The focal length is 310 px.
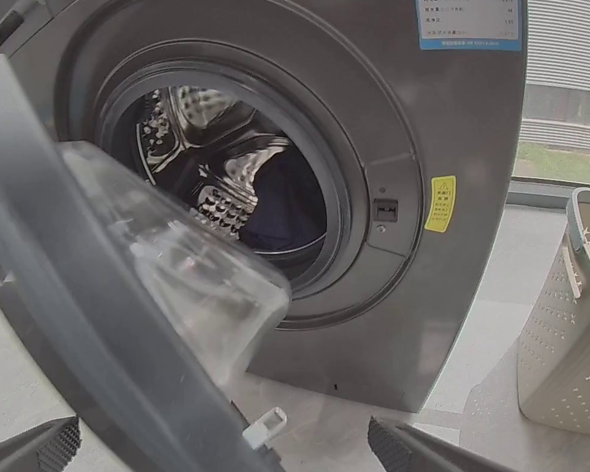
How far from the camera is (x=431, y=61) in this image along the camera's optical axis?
7.61 inches

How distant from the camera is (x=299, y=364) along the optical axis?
541mm

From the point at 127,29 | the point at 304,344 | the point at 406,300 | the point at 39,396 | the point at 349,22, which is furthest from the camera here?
the point at 39,396

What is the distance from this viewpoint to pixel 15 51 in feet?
0.81

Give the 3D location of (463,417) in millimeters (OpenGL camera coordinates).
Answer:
(343, -334, -533)

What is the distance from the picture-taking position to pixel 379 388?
50.9 cm

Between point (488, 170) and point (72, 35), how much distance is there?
386 millimetres

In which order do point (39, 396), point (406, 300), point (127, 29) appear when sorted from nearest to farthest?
1. point (127, 29)
2. point (406, 300)
3. point (39, 396)

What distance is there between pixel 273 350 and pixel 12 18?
614 millimetres

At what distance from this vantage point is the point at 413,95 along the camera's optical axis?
0.696ft

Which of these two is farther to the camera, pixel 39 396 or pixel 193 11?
pixel 39 396

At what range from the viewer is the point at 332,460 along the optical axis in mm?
508

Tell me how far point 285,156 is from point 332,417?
0.50 m

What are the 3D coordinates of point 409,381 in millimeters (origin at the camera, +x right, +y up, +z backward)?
(187, -221, -463)

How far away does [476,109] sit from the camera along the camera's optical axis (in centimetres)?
20.4

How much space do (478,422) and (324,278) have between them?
0.47m

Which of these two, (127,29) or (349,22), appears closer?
(349,22)

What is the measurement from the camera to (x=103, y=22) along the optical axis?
219 millimetres

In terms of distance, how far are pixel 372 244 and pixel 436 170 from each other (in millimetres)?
102

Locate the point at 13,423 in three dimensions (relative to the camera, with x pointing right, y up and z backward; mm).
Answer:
(-783, -548, -567)

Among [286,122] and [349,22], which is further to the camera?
[286,122]

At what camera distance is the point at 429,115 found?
8.57 inches

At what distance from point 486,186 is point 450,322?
17.7cm
